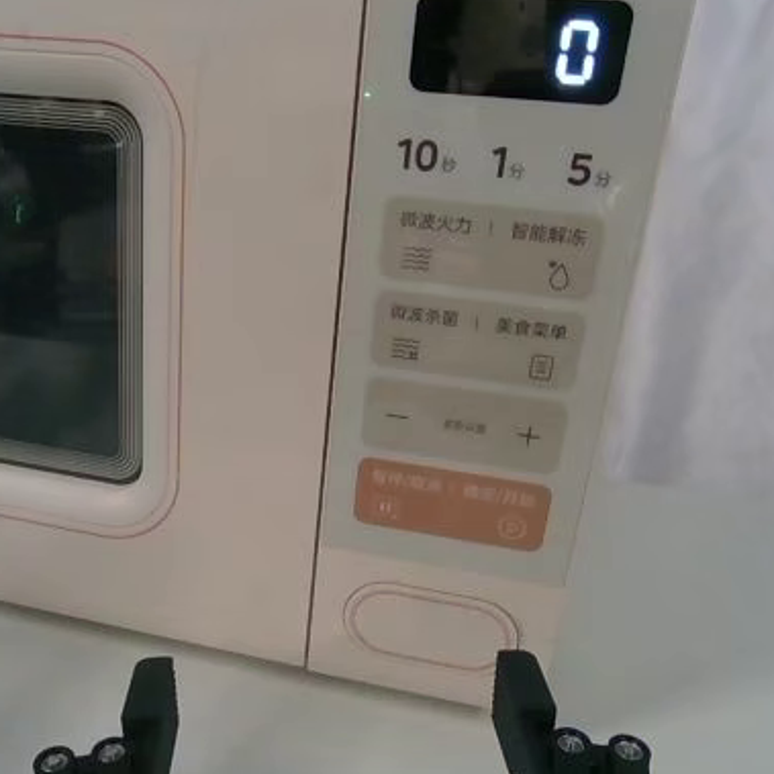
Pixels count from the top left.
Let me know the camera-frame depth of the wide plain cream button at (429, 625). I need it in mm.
About 262 millimeters

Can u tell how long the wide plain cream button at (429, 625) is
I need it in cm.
About 5.6 centimeters

